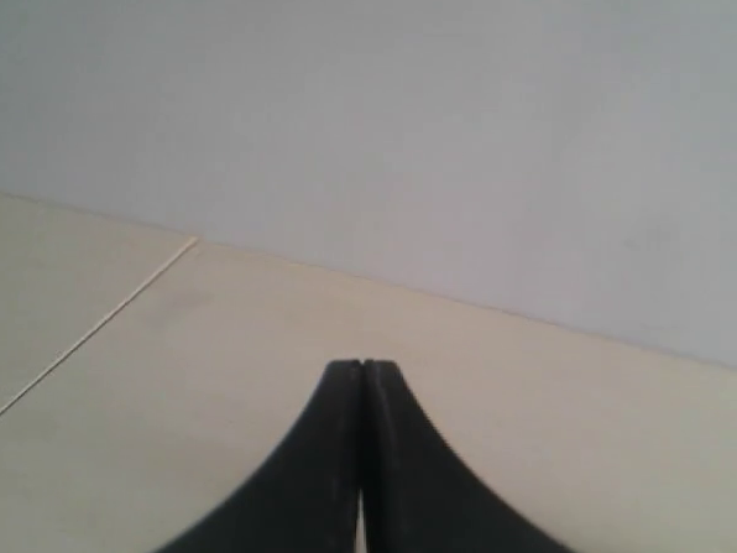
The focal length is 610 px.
depth from camera for the point at (317, 408)
Answer: Approx. 9.6 centimeters
Calculate the distance from the point at (225, 518) to the point at (518, 40).
Answer: Approx. 63.9 centimeters
Let me know the depth of the point at (225, 518).
Answer: Approx. 6.8 centimeters
From where this photo was taken, how far away is the point at (518, 40)?
Answer: Approx. 62.1 centimeters
Depth of the point at (392, 288) from the viewer?
Answer: Approx. 78.2 centimeters
I want to know how far the point at (430, 25) is from the camera.
Answer: Approx. 63.0 centimeters
